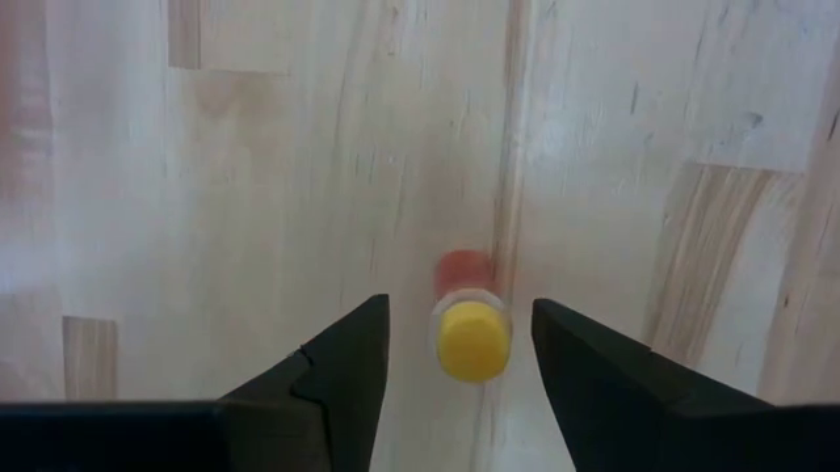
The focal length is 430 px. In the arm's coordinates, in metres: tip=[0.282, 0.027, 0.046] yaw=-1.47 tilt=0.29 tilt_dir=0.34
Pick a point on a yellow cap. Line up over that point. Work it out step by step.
Yellow cap: pixel (471, 333)
Where the gripper would land: (462, 314)
Gap right in the picture ≈ 0.001 m
Gap up in the picture ≈ 0.001 m
Picture right, in the arm's axes = (cos(yaw), sin(yaw)) = (cos(-1.47), sin(-1.47)) = (0.101, -0.995)
Picture up, in the arm's axes = (-sin(yaw), cos(yaw)) = (0.995, 0.101)
Move = gap right × picture right + gap up × picture up = 0.001 × (0.101, -0.995) + 0.001 × (0.995, 0.101) = (0.001, -0.001) m
New position = tip + move = (0.282, 0.027) + (0.001, -0.001) = (0.283, 0.026) m
Distance to move = √(0.001² + (-0.001)²) = 0.001 m
Lined up before the move (within 0.02 m)? 0.001 < 0.02, so yes
